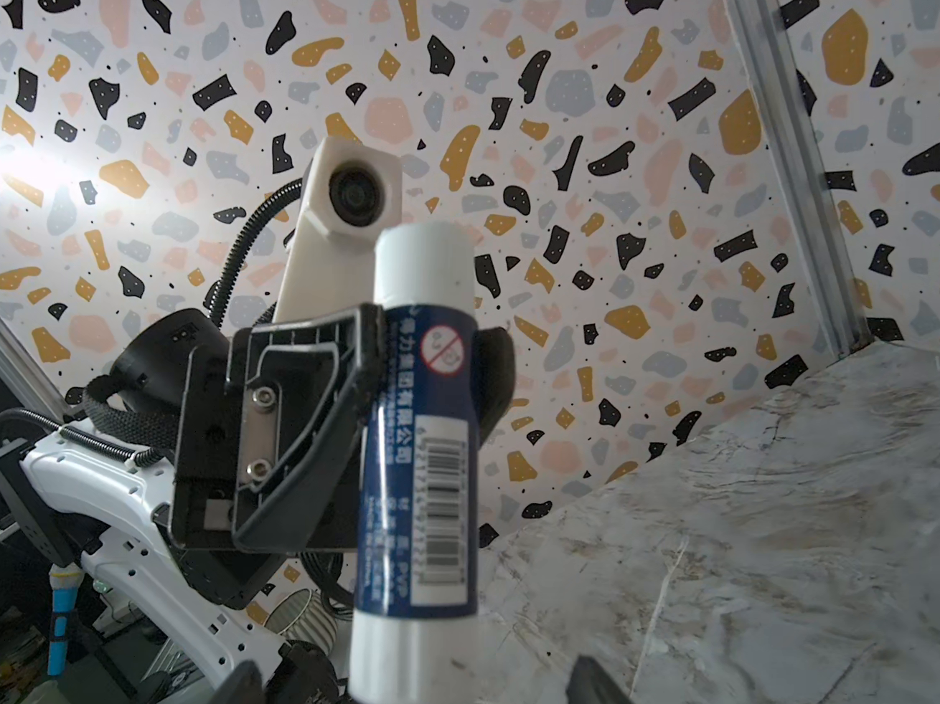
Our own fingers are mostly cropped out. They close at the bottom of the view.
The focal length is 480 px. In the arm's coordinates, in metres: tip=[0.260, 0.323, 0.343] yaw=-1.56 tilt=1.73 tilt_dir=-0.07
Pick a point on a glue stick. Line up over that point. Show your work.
Glue stick: pixel (420, 467)
Spot straight below the gripper: (410, 684)
Gap right in the picture ≈ 0.020 m
Gap up in the picture ≈ 0.006 m
Picture right, in the arm's axes = (cos(yaw), sin(yaw)) = (cos(-1.56), sin(-1.56)) = (0.011, -1.000)
Picture up, in the arm's axes = (-sin(yaw), cos(yaw)) = (1.000, 0.011)
Move = gap right * picture right + gap up * picture up = 0.020 * (0.011, -1.000) + 0.006 * (1.000, 0.011) = (0.006, -0.020) m
Target = tip + move = (0.260, 0.323) + (0.006, -0.020) = (0.266, 0.303) m
Distance to move = sqrt(0.006^2 + (-0.020)^2) = 0.021 m
Lined up to begin with (within 0.02 m)? 0.021 >= 0.02, so no
